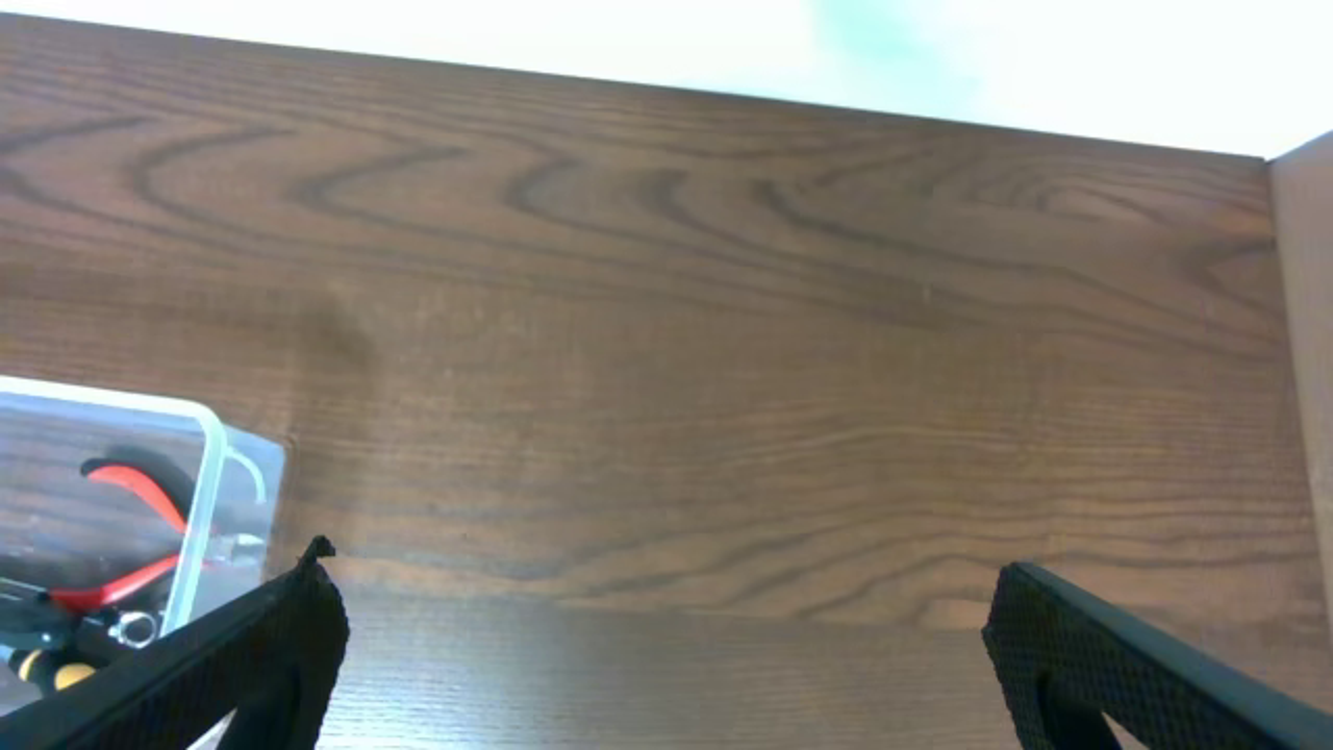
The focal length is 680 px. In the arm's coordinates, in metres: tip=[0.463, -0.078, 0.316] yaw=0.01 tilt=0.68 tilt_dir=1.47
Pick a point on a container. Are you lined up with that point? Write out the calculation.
Container: pixel (86, 534)
Going straight down, the gripper lands at: (614, 560)
Error right in the picture: about -0.307 m
Error up in the picture: about 0.011 m
Picture right, in the arm's axes = (cos(yaw), sin(yaw)) = (cos(0.01), sin(0.01)) = (1.000, 0.010)
Picture up, in the arm's axes = (-sin(yaw), cos(yaw)) = (-0.010, 1.000)
Move = error right * picture right + error up * picture up = -0.307 * (1.000, 0.010) + 0.011 * (-0.010, 1.000) = (-0.307, 0.008) m
Target = tip + move = (0.463, -0.078) + (-0.307, 0.008) = (0.156, -0.070) m
Length of the move = sqrt((-0.307)^2 + 0.008^2) = 0.307 m
Lined up (within 0.02 m)? 0.307 >= 0.02, so no
